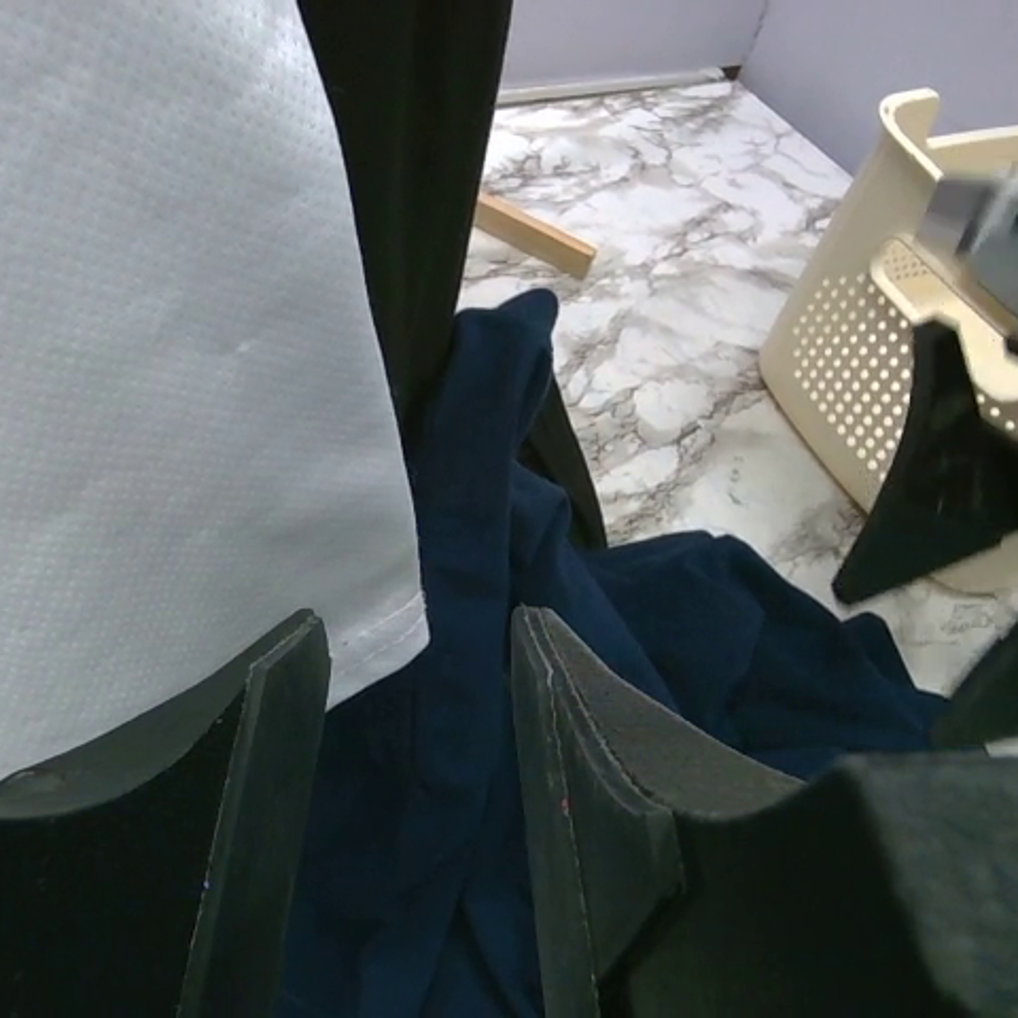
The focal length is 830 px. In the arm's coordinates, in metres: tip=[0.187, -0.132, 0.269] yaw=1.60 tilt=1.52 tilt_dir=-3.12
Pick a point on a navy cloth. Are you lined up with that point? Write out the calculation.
Navy cloth: at (664, 616)
Going straight down, the gripper lands at: (357, 860)
Gap right in the picture ~ 0.137 m
Gap up in the picture ~ 0.120 m
Picture right, in the arm's axes = (cos(yaw), sin(yaw)) = (cos(1.60), sin(1.60)) = (-0.029, 1.000)
Picture up, in the arm's axes = (-sin(yaw), cos(yaw)) = (-1.000, -0.029)
Move = gap right * picture right + gap up * picture up = 0.137 * (-0.029, 1.000) + 0.120 * (-1.000, -0.029) = (-0.124, 0.134) m
Goal = tip + move = (0.187, -0.132) + (-0.124, 0.134) = (0.063, 0.002) m
Length of the move = sqrt((-0.124)**2 + 0.134**2) = 0.183 m
Lined up (within 0.02 m)? 0.183 >= 0.02, so no
